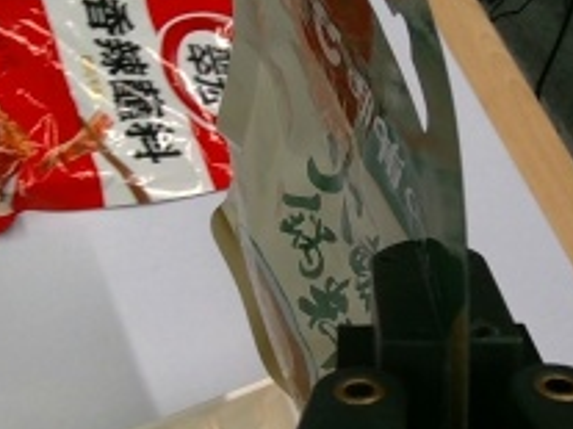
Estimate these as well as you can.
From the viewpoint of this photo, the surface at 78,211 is 329 mm away.
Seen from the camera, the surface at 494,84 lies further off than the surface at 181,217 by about 125 mm.
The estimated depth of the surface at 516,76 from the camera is 480 mm.
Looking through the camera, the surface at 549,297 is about 369 mm away.
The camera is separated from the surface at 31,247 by 316 mm.
